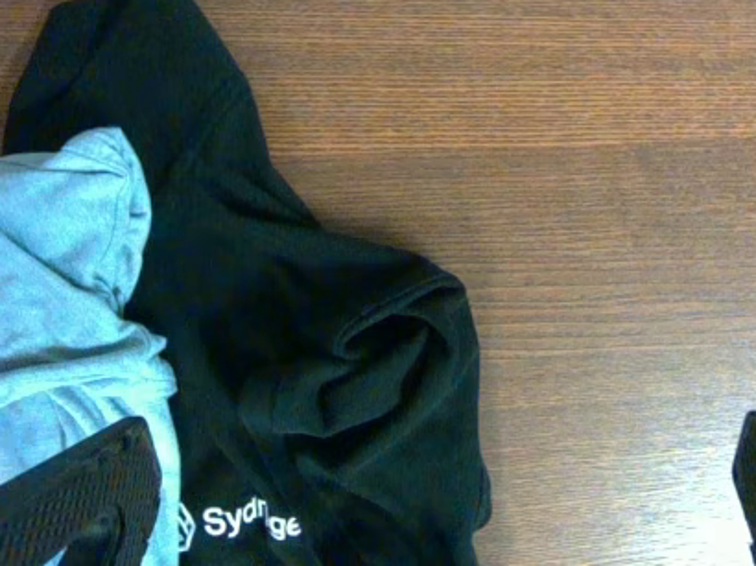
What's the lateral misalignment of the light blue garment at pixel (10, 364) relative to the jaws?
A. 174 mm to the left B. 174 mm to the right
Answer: A. 174 mm to the left
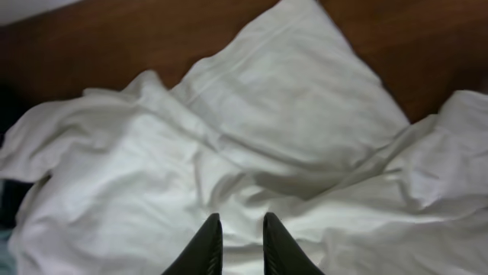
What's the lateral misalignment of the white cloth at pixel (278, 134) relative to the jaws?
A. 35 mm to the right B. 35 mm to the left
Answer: A. 35 mm to the right
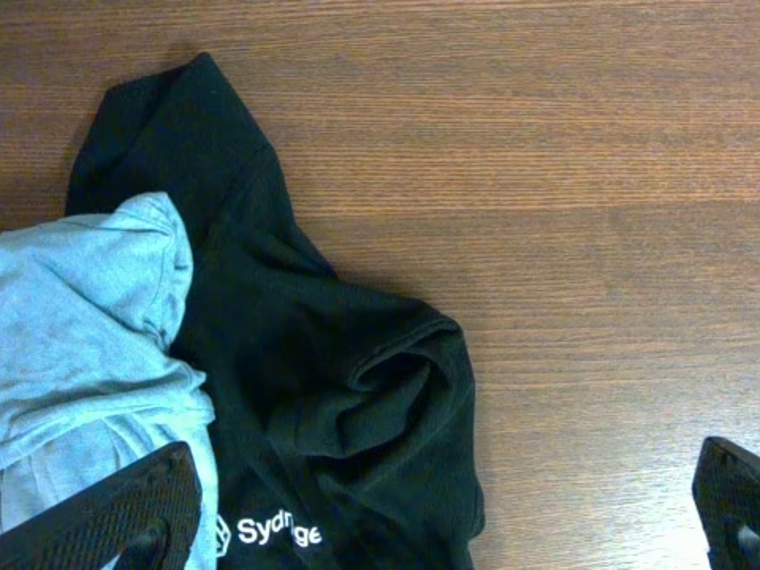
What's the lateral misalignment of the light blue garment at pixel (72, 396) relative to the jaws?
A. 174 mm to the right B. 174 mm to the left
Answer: B. 174 mm to the left
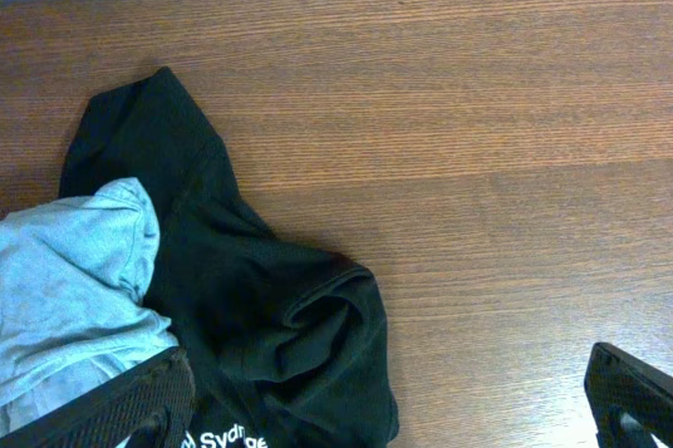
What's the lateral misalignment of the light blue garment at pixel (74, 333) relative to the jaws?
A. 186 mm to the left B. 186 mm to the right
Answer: A. 186 mm to the left
